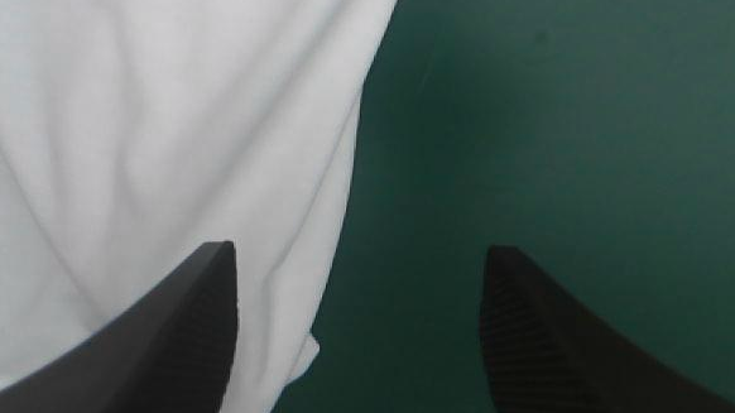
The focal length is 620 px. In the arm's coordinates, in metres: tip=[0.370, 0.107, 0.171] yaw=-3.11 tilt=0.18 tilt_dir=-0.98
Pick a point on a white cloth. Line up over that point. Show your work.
White cloth: pixel (169, 15)
Where the gripper would land: (382, 164)
Offset right in the image ≈ -0.070 m
Offset up in the image ≈ 0.048 m
Image right, in the arm's axes = (cos(yaw), sin(yaw)) = (cos(-3.11), sin(-3.11)) = (-1.000, -0.032)
Image up, in the arm's axes = (-sin(yaw), cos(yaw)) = (0.032, -1.000)
Move = offset right × image right + offset up × image up = -0.070 × (-1.000, -0.032) + 0.048 × (0.032, -1.000) = (0.072, -0.046) m
Goal = tip + move = (0.370, 0.107) + (0.072, -0.046) = (0.442, 0.061) m
Length of the move = √(0.072² + (-0.046)²) = 0.085 m
Lined up before the move (within 0.02 m)? 0.085 ≥ 0.02, so no
